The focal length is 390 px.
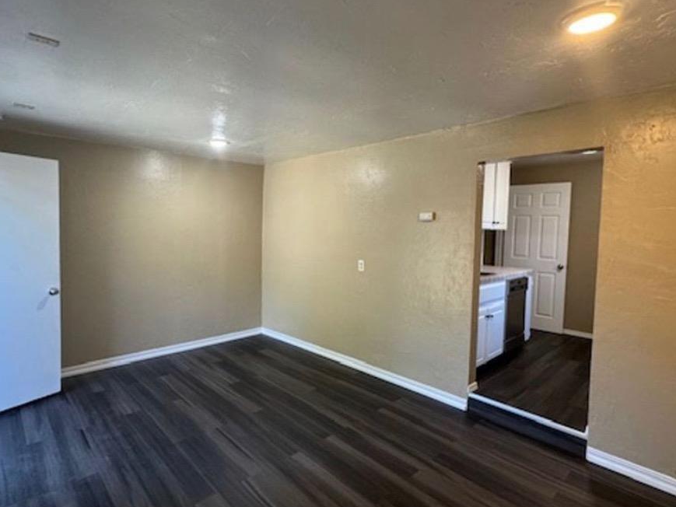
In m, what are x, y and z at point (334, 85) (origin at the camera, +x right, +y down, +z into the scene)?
(-0.03, -1.01, 2.32)

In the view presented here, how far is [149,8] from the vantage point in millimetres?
1454

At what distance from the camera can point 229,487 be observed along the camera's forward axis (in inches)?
87.1

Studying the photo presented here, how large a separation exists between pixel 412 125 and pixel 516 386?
252 cm

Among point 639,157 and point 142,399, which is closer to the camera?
point 639,157

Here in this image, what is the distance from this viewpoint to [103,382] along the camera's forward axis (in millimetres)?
3528

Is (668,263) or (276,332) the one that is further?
(276,332)

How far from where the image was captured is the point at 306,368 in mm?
4172

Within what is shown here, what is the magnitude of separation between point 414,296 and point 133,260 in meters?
3.01

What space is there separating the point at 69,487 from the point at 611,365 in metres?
3.42

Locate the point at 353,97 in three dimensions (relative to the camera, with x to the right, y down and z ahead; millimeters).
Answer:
(85, -1025, 2557)

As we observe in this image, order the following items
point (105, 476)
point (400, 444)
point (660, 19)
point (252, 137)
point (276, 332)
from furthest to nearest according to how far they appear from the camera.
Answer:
1. point (276, 332)
2. point (252, 137)
3. point (400, 444)
4. point (105, 476)
5. point (660, 19)

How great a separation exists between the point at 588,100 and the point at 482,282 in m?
1.78

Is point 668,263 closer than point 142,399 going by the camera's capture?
Yes

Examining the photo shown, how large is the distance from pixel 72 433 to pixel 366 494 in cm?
216

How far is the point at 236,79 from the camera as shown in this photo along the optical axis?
7.19ft

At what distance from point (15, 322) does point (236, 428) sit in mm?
2045

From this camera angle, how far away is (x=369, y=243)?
4078 millimetres

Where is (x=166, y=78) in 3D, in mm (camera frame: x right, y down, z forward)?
(-1008, -1018, 2154)

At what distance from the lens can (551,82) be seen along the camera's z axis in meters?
2.37

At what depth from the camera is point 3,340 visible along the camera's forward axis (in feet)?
9.38

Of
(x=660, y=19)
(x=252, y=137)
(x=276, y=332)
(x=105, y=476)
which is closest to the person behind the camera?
(x=660, y=19)

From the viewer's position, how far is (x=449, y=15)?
5.21ft
